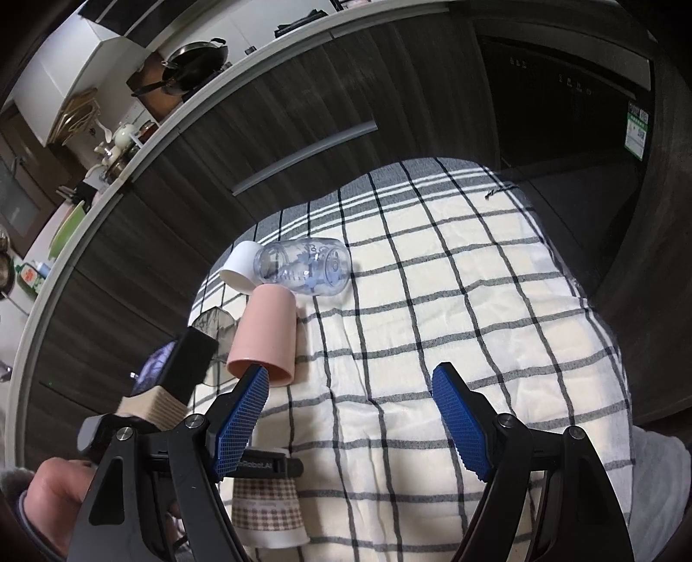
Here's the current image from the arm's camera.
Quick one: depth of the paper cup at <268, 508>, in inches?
Depth: 6.1 in.

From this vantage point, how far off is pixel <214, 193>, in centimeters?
Somewhere near 90.3 cm.

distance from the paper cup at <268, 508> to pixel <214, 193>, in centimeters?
roughly 105.7 cm

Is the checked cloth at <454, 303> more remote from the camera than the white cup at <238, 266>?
No

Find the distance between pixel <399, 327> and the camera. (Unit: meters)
Roughly 0.274 m from the viewpoint.

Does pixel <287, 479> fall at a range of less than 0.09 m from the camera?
No

